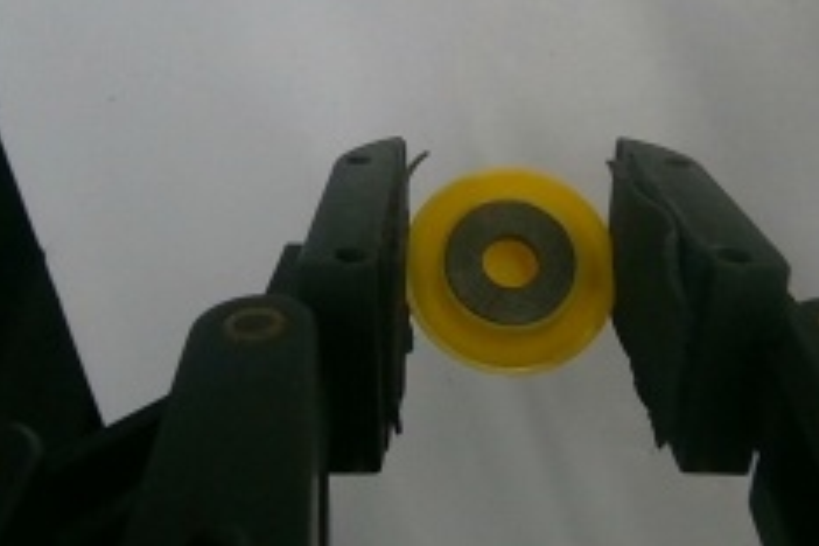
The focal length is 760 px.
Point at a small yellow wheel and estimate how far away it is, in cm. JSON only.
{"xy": [509, 243], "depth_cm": 8.9}
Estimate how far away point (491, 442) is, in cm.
15.2
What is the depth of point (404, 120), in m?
0.159
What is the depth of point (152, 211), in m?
0.167
